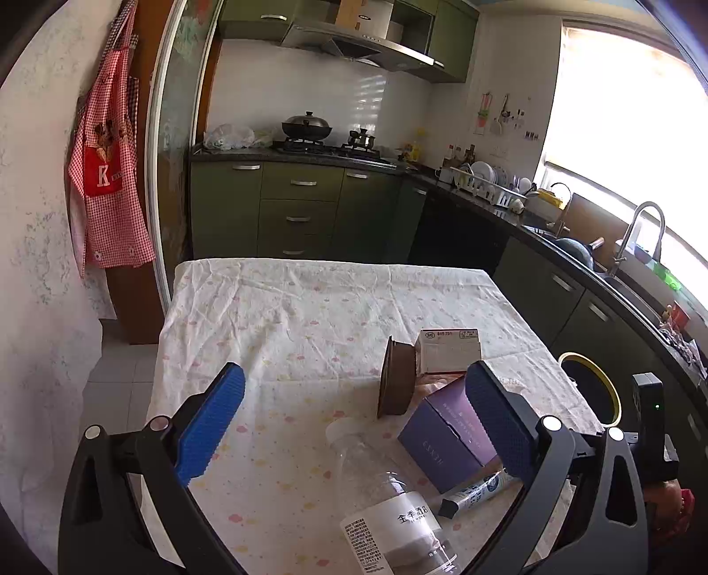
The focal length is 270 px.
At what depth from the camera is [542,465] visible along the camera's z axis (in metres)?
0.046

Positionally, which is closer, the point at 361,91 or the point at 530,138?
the point at 530,138

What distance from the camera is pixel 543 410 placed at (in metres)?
0.291

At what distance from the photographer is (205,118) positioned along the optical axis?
4.471 feet

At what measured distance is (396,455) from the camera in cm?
22.8

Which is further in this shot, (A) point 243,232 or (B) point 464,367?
(A) point 243,232

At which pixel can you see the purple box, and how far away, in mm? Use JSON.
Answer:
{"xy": [447, 434], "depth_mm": 182}

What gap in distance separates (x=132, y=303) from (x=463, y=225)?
5.054ft

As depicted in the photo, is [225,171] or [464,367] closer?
[464,367]

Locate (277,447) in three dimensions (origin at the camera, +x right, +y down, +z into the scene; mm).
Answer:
(-68, 142, 213)

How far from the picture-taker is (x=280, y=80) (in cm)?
141.8

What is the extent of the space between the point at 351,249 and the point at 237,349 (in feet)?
5.108

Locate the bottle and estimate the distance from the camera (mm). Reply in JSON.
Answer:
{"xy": [390, 509], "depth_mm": 139}

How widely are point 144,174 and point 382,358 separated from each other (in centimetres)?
86.5

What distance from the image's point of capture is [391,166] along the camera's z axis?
1610 millimetres

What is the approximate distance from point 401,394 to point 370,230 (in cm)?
162.7

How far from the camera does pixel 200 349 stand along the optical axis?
0.934 feet

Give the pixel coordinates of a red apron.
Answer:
(111, 177)

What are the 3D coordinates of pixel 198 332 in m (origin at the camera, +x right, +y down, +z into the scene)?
(-0.195, 0.052, 0.305)

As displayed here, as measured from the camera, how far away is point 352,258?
1.863 m
